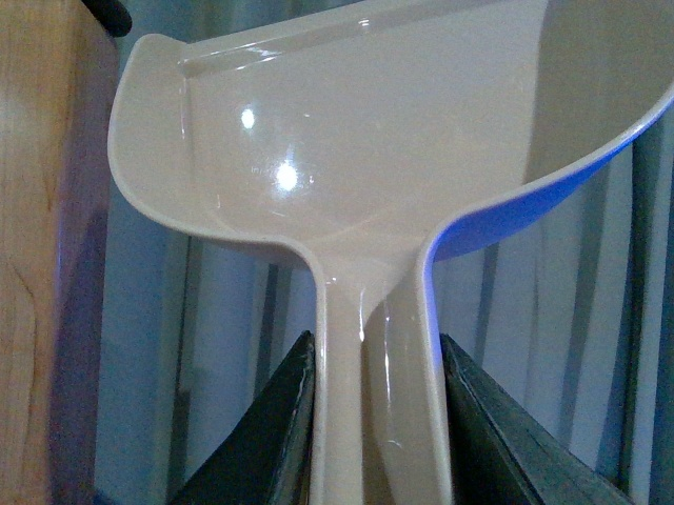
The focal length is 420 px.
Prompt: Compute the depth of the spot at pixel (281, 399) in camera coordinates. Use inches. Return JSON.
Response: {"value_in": 2.9}

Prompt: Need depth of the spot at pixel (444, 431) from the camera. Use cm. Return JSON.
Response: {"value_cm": 7.7}

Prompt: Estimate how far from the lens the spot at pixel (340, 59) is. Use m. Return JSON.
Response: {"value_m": 0.204}

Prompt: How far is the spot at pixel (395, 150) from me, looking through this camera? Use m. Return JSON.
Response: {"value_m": 0.184}

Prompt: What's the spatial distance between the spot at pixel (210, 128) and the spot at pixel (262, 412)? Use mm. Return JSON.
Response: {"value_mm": 177}

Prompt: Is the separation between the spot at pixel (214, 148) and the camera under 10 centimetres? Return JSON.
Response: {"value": false}

